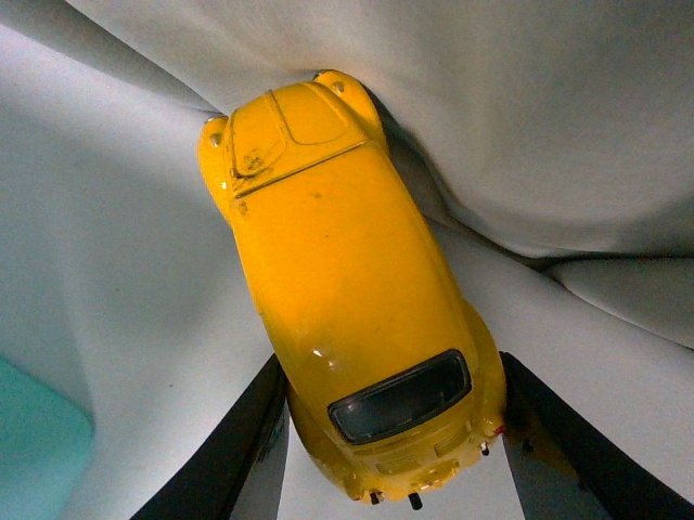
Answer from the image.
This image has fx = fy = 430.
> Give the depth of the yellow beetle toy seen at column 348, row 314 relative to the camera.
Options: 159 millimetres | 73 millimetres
73 millimetres
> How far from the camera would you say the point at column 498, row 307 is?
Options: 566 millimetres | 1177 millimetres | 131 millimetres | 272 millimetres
131 millimetres
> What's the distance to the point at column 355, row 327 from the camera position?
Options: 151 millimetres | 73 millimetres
73 millimetres
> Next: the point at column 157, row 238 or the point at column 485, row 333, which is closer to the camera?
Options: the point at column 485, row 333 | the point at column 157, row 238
the point at column 485, row 333
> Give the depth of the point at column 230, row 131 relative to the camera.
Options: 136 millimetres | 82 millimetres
82 millimetres
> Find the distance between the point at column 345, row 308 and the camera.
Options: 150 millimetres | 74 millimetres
74 millimetres
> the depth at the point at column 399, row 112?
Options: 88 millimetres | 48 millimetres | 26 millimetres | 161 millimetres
88 millimetres
